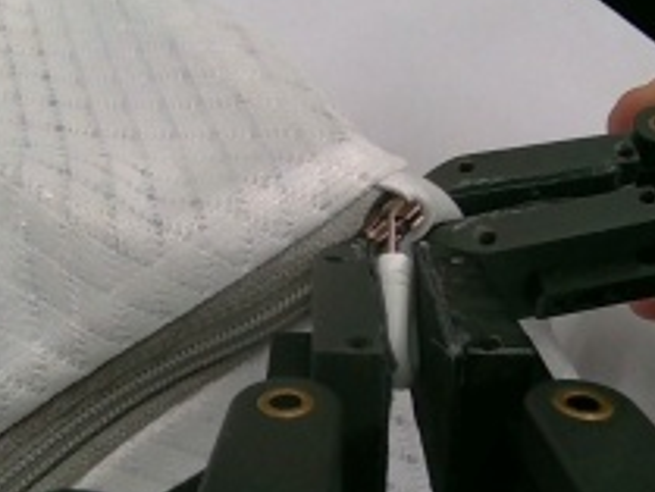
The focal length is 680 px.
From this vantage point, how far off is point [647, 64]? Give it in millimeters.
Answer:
365 mm
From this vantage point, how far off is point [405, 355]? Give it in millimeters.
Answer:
91 mm
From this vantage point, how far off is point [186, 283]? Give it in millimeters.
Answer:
120 mm
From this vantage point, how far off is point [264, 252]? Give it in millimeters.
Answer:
118 mm
